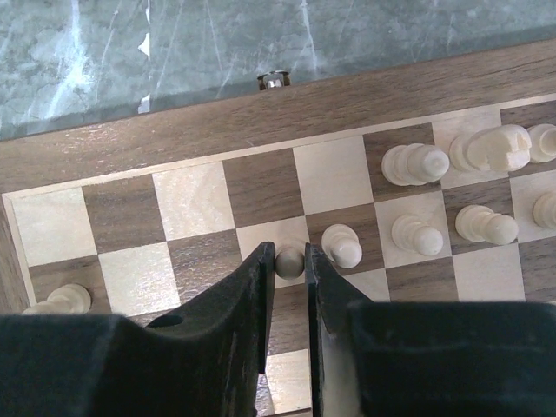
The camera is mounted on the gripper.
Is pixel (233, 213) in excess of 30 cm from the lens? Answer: no
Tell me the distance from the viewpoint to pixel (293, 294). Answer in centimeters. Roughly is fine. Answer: Estimated at 17 cm.
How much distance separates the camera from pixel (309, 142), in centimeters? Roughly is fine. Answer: Roughly 16 cm.
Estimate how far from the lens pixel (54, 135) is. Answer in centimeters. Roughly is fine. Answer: About 17 cm.
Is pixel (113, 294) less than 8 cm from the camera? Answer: no
